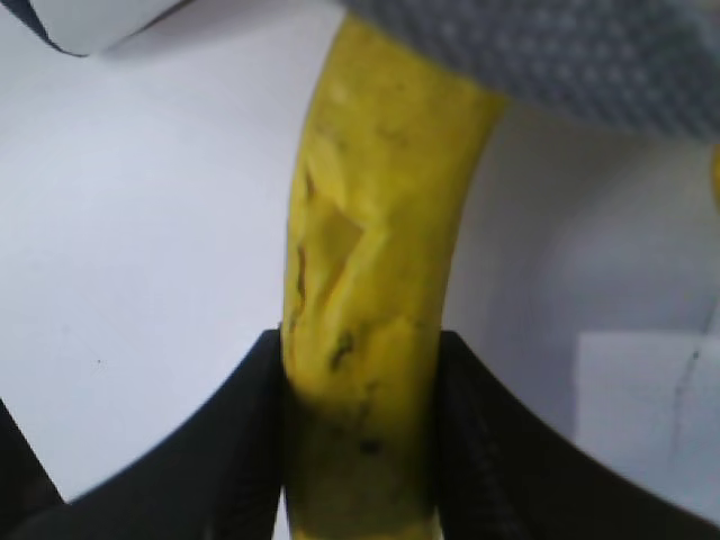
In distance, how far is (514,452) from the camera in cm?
7.4

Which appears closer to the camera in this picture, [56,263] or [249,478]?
[249,478]

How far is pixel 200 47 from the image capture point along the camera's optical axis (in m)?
0.161

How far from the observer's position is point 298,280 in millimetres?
91

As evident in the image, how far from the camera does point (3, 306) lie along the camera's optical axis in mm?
205

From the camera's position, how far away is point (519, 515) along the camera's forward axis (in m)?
0.059

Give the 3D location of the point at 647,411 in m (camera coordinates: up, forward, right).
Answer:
(-0.042, 0.143, 0.073)

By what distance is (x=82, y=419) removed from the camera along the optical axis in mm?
205

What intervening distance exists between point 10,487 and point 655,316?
24.1 cm

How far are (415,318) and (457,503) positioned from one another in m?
0.030

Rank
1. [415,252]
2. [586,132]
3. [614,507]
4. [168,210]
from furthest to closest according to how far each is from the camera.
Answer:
[168,210] > [586,132] > [415,252] > [614,507]

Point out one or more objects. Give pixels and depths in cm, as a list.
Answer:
- banana [371, 191]: 8.6 cm

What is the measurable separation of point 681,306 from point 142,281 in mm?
159

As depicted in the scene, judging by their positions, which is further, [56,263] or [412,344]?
[56,263]

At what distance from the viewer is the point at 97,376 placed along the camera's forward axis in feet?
0.652

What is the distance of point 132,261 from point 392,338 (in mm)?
125

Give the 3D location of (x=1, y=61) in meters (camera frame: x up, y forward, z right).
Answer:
(0.061, 0.181, -0.118)

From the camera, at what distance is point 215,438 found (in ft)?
0.254
